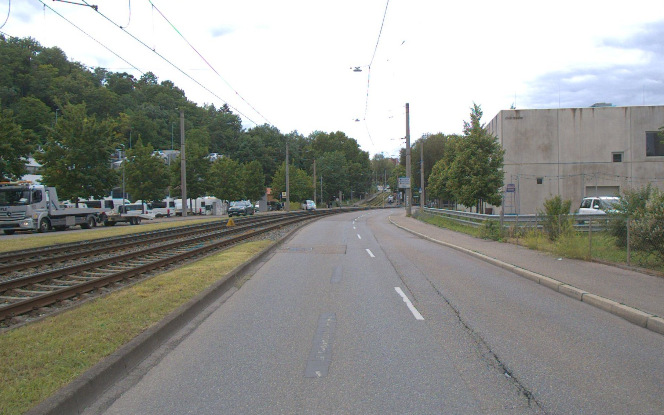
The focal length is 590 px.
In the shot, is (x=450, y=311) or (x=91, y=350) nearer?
(x=91, y=350)

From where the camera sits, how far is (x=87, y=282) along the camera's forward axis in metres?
12.0

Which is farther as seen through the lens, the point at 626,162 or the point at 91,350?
the point at 626,162

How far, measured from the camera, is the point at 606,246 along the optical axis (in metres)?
18.9

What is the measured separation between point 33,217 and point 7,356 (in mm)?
29694

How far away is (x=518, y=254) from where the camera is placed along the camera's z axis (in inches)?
663

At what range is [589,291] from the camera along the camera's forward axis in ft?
32.9

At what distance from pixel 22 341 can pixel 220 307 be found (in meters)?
3.15

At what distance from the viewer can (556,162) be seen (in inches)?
1627

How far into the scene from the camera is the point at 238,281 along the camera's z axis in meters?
11.1

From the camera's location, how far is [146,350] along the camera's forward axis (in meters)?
5.72

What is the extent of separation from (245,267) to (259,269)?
1189mm

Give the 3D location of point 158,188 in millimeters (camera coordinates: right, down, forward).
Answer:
(-17818, -1827, 61167)

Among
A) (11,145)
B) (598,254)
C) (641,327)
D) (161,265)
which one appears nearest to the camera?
(641,327)

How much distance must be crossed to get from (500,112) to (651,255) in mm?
27309

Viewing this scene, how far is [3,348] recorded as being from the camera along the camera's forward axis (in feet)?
18.7

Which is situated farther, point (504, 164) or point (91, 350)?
point (504, 164)

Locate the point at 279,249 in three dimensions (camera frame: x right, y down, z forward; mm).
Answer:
(-1686, 1278, 19103)

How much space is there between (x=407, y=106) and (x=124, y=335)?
56.7m

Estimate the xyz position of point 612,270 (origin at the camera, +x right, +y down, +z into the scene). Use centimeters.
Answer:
(600, 129, 1258)

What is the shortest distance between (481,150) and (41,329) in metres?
32.5

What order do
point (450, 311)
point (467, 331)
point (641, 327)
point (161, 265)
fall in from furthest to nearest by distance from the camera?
1. point (161, 265)
2. point (450, 311)
3. point (641, 327)
4. point (467, 331)

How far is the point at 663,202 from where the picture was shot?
13772 millimetres
